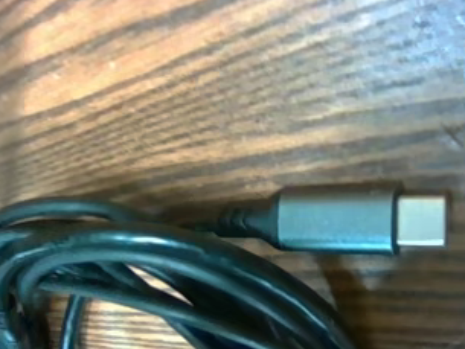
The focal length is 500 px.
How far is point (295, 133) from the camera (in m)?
0.088
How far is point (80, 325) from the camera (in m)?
0.157
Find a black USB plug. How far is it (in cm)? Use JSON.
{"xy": [363, 218], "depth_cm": 8.3}
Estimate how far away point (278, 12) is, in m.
0.080
